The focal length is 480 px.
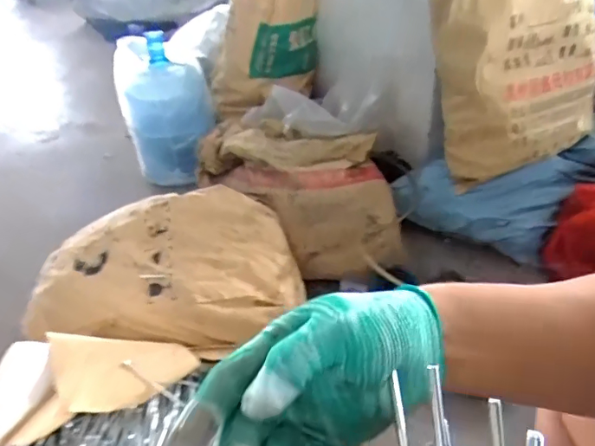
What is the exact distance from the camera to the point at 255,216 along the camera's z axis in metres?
1.01

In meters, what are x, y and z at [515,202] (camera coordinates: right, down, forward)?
(0.516, -0.049, 1.137)

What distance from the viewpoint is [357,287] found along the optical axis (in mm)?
1173

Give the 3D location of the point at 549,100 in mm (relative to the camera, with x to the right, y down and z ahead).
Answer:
(579, -283, 1103)

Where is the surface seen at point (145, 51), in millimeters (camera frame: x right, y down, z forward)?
(-459, -519, 1455)

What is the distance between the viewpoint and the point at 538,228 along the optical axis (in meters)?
1.15

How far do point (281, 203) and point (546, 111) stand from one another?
0.65m

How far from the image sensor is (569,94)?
3.675 feet

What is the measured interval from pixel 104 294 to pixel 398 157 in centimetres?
91.7

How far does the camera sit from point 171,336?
0.92m

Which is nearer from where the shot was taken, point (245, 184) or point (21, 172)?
point (245, 184)

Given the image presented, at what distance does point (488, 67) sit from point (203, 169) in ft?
2.40

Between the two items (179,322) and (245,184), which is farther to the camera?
(245,184)

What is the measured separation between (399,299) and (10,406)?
71.2cm

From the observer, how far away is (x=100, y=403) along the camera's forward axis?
77.0cm

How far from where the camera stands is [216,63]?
1565 mm

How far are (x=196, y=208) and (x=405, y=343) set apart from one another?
785 mm

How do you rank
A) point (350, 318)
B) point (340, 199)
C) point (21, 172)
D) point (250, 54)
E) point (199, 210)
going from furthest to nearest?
1. point (21, 172)
2. point (250, 54)
3. point (340, 199)
4. point (199, 210)
5. point (350, 318)

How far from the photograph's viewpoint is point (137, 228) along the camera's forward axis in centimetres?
96.8

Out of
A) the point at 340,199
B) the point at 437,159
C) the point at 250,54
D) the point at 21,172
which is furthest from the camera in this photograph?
the point at 21,172

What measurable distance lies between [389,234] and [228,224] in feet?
1.25

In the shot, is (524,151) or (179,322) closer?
(179,322)

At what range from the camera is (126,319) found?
0.91 meters
